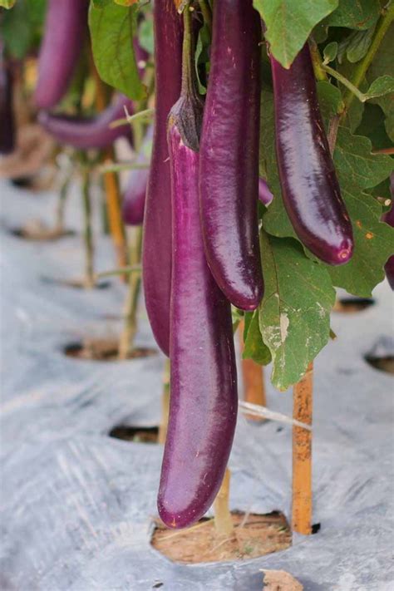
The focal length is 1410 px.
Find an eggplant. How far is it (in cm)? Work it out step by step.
Pixel: (195, 337)
Edges: (187, 8), (195, 519)
Size in the image = √((195 − 187)² + (519 − 8)²) = 511 px
Physical size ≈ 32.7 cm
Depth = focal length × physical size / size in the image = 1410 × 32.7 / 511 = 90.2 cm
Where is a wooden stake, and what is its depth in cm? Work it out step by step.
Pixel: (302, 455)
Edges: (300, 533), (310, 363)
Size in the image = √((310 − 300)² + (533 − 363)²) = 170 px
Physical size ≈ 13.1 cm
Depth = focal length × physical size / size in the image = 1410 × 13.1 / 170 = 108.7 cm
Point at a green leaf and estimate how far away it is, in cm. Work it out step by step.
Pixel: (293, 308)
Edges: (289, 240), (296, 381)
Size in the image = √((296 − 289)² + (381 − 240)²) = 141 px
Physical size ≈ 9.5 cm
Depth = focal length × physical size / size in the image = 1410 × 9.5 / 141 = 95.0 cm
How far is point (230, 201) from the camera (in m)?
0.85
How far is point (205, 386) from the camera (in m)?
0.90
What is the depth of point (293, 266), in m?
0.96
